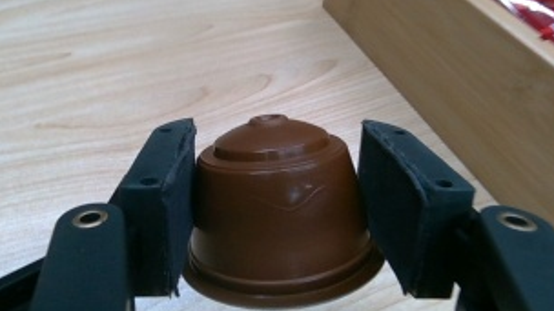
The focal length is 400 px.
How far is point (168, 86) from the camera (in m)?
0.244
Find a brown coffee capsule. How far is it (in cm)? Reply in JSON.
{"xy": [283, 251], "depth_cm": 7.6}
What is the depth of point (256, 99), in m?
0.243
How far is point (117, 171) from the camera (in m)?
0.202
